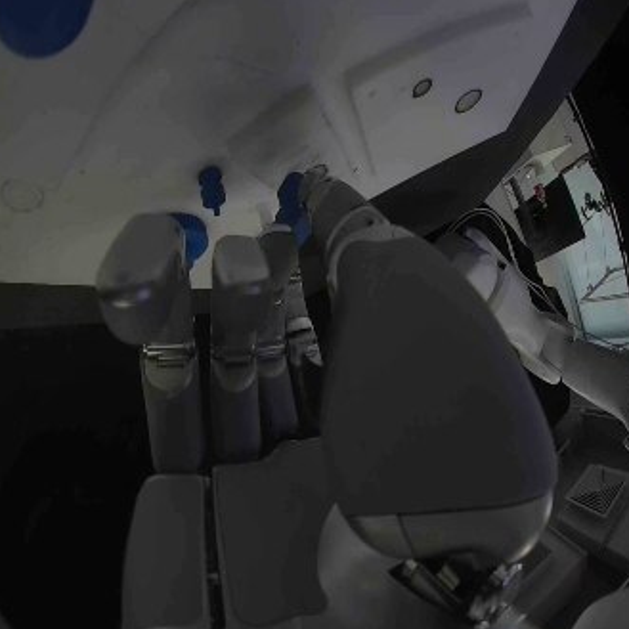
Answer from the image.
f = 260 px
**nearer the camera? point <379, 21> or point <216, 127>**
Point <379, 21>.

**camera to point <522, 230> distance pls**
1.281 m.

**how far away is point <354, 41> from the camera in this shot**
0.086 m.

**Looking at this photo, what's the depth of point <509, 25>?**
0.077 m.

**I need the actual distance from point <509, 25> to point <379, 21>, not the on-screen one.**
0.083 m.

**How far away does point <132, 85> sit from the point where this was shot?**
0.068 m.

